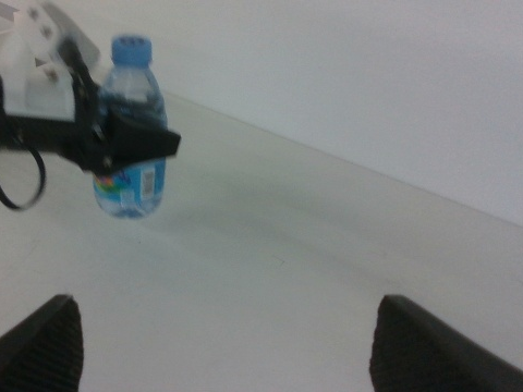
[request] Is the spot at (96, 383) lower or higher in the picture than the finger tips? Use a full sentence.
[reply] The spot at (96, 383) is lower in the picture.
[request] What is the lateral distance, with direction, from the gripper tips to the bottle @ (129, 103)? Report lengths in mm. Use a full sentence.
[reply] In the left-right direction, the bottle @ (129, 103) is displaced from the claw by 67 mm left.
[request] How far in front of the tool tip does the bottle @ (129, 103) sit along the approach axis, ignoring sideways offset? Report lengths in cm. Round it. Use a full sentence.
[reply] The axial distance from the jaws to the bottle @ (129, 103) is 29 cm.
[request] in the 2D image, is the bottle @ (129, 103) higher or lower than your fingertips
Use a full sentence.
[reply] The bottle @ (129, 103) is higher in the 2D image.
